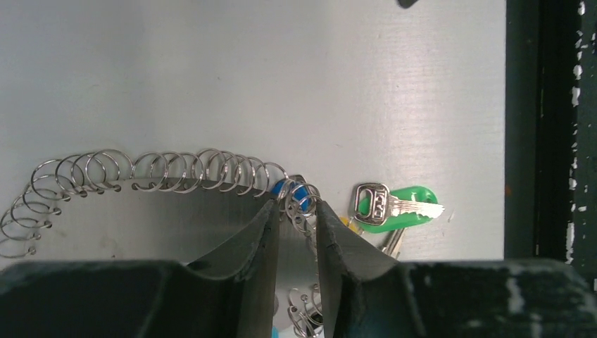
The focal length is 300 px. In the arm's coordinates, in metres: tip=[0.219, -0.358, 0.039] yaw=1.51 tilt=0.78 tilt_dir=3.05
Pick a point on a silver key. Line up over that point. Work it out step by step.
Silver key: pixel (386, 207)
Where the gripper would land: (295, 196)
Offset right in the image: about 0.055 m
Offset up in the image: about -0.008 m
Image right, in the arm's axes = (cos(yaw), sin(yaw)) = (cos(1.51), sin(1.51)) = (0.061, 0.998)
Image up, in the arm's axes = (-sin(yaw), cos(yaw)) = (-0.998, 0.061)
Move = offset right * image right + offset up * image up = 0.055 * (0.061, 0.998) + (-0.008) * (-0.998, 0.061) = (0.011, 0.054) m
Goal = tip + move = (0.219, -0.358) + (0.011, 0.054) = (0.230, -0.304) m
Distance to move = sqrt(0.011^2 + 0.054^2) = 0.055 m
Already lined up (within 0.02 m)? 0.055 >= 0.02, so no
